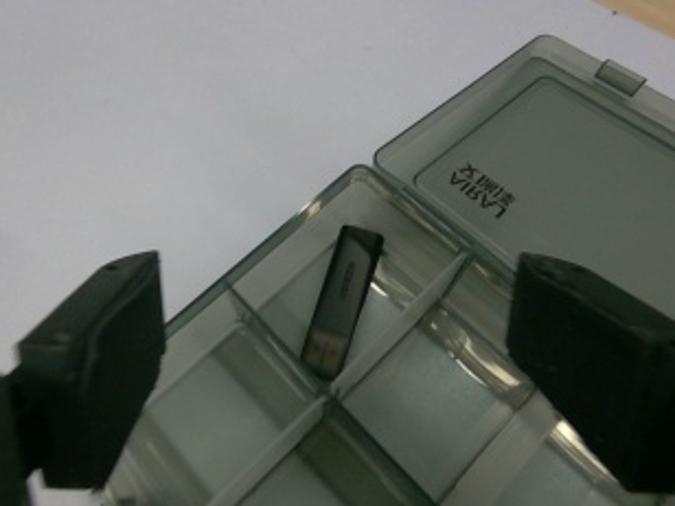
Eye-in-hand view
The distance between the lens and the USB stick at column 340, row 299 is 0.186 m.
Along the camera's viewing axis, the point at column 353, row 191 is 0.176 m out.
Between the point at column 290, row 439 and the USB stick at column 340, row 299, the distance is 0.054 m.
Out of the point at column 378, row 415 and the point at column 496, row 108, the one further from the camera is the point at column 496, row 108.
From the viewpoint of this photo, the point at column 169, row 196 is 0.212 m away.
The 3D distance between the point at column 496, row 108 and the point at column 353, row 191 comes to 0.086 m.
Measured point to point, the point at column 169, row 196 and the point at column 378, row 415 are 0.130 m apart.
